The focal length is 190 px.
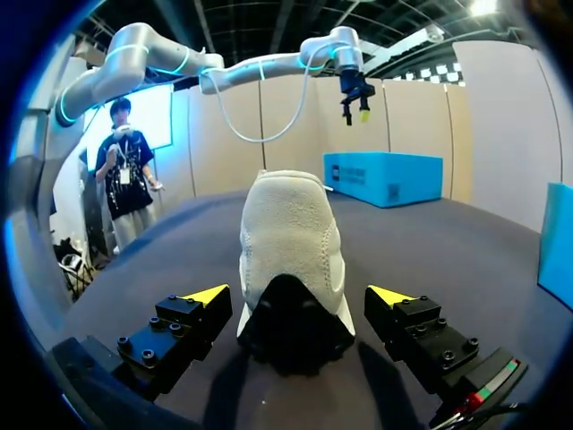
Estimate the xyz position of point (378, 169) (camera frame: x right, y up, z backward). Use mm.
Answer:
(199, 127, -432)

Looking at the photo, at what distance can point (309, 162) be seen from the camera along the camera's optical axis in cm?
193.3

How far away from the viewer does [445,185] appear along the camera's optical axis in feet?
5.600

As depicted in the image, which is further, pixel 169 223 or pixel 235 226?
pixel 169 223

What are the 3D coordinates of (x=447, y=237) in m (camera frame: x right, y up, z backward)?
(0.263, -0.031, -0.258)

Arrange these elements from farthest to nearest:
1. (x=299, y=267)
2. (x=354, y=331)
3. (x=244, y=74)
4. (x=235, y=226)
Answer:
(x=244, y=74) → (x=235, y=226) → (x=354, y=331) → (x=299, y=267)

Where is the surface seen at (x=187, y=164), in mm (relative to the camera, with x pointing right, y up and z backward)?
(-1159, 582, -1652)

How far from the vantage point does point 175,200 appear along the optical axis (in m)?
1.599

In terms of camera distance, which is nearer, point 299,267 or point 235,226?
point 299,267

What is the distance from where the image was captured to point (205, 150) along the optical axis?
1.660 meters

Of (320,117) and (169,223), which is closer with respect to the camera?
(169,223)

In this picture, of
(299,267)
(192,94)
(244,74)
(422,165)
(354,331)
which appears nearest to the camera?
(299,267)

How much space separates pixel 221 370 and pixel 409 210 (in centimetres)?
48.3

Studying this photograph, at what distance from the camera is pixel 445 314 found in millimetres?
119

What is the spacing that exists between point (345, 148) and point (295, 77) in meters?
0.968

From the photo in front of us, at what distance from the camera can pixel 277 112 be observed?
1.694 metres

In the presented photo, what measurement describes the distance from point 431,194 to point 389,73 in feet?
17.992

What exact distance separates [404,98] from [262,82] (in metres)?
1.596

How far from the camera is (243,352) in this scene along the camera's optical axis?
0.115 meters

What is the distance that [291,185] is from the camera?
0.278 ft

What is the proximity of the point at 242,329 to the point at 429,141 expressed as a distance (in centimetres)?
236.6

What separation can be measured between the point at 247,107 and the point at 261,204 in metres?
1.964

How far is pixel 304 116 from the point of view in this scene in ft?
5.846
